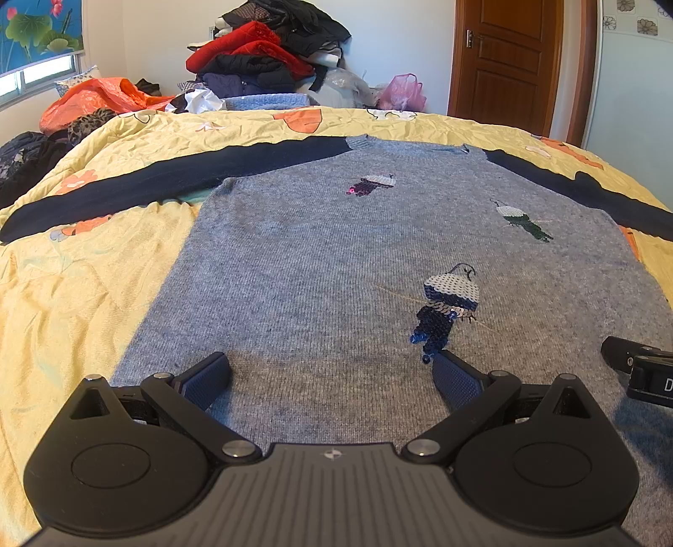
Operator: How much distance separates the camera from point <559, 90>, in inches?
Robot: 62.9 in
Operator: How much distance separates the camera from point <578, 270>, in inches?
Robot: 7.6 in
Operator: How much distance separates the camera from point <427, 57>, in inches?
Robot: 67.5 in
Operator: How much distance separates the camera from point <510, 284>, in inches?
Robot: 7.1 in
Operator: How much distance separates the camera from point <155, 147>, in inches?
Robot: 16.2 in
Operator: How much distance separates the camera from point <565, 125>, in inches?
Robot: 66.3 in
